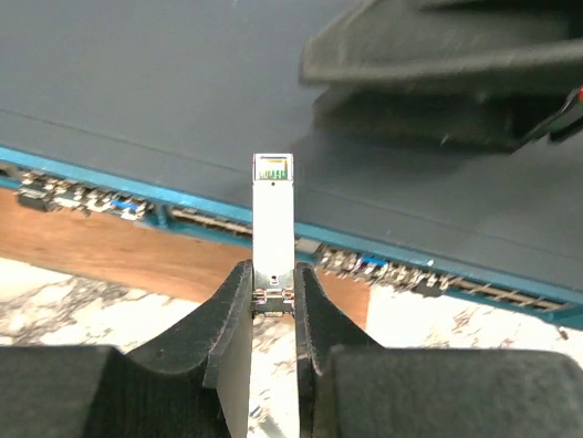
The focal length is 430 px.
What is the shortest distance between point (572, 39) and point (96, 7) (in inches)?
7.69

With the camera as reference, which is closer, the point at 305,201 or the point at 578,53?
the point at 578,53

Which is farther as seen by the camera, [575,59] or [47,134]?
[47,134]

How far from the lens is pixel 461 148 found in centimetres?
20.9

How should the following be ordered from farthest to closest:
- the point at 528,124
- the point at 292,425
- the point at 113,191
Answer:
the point at 292,425
the point at 113,191
the point at 528,124

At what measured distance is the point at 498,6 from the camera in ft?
0.392

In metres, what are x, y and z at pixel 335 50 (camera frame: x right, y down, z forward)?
(0.013, -0.050, 0.127)

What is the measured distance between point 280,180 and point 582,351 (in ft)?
1.713

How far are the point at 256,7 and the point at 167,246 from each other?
1.011 ft

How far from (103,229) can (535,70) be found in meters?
0.447

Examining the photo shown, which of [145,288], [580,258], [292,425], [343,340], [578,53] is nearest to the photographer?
[343,340]

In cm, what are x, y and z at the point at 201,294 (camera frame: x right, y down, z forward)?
(-9.4, 7.9, 45.4)

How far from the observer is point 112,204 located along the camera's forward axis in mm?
178

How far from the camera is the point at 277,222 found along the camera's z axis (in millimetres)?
144

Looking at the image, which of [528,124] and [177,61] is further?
[177,61]

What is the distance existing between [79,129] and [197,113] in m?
0.049

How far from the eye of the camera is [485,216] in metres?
0.197

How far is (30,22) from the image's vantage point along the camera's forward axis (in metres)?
0.192

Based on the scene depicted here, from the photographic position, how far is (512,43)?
117 millimetres

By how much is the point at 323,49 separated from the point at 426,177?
3.69 inches

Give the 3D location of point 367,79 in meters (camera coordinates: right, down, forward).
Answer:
(0.022, -0.040, 0.125)

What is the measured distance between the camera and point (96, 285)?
1.484 feet

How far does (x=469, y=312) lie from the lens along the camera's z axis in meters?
0.501
